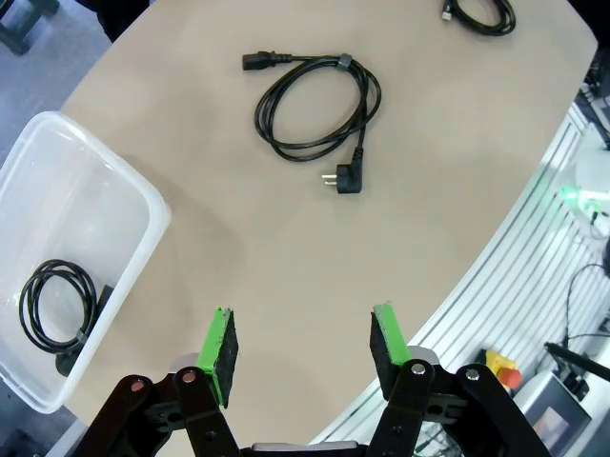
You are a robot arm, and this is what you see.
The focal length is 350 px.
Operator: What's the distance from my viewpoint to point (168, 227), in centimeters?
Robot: 41.7cm
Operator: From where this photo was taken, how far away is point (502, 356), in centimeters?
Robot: 58.5cm
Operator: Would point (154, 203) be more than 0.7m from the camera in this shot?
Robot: nope
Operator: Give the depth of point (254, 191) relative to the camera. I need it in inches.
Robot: 16.7in
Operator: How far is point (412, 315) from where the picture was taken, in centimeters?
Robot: 45.1cm
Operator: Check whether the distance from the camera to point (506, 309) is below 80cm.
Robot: yep
